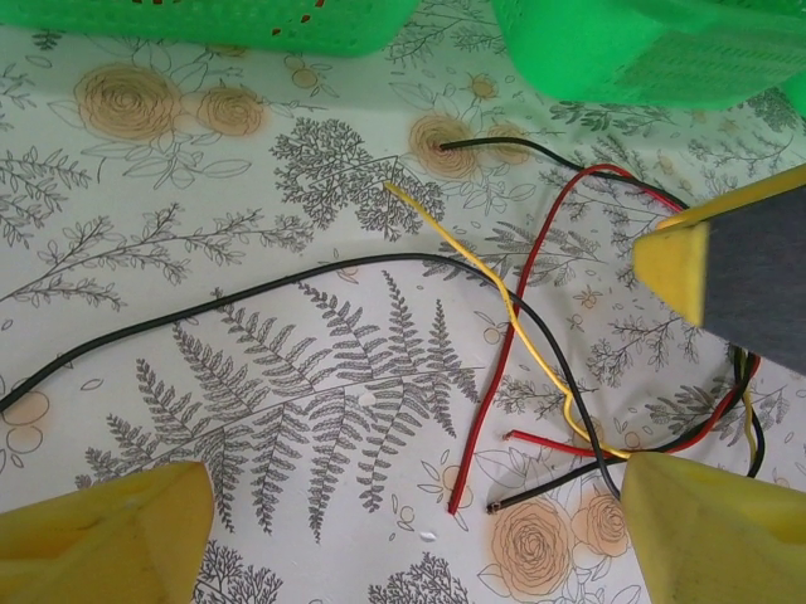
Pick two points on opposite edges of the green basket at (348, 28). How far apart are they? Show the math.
Physical size ≈ 15.1 cm
Opposite edges: (43, 27), (399, 27)
Size in the image = 399 − 43 = 356 px
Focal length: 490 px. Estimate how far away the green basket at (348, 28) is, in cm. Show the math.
Depth = focal length × physical size ÷ size in the image = 490 × 15.1 ÷ 356 = 20.8 cm
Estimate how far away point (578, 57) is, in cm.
25.6
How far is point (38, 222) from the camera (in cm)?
18.0
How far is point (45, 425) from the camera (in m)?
0.160
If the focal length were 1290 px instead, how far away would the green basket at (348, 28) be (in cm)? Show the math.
Depth = focal length × physical size ÷ size in the image = 1290 × 15.1 ÷ 356 = 54.7 cm
